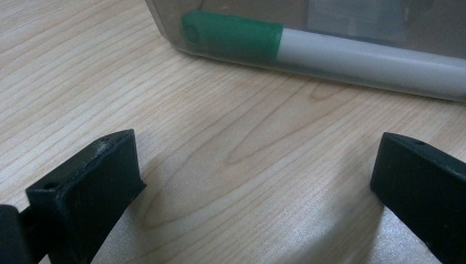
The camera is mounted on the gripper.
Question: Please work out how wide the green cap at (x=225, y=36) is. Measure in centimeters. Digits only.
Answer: 2.0

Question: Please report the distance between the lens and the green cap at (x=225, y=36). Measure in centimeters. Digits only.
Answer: 10.3

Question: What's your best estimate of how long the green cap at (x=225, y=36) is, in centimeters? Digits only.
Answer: 4.2

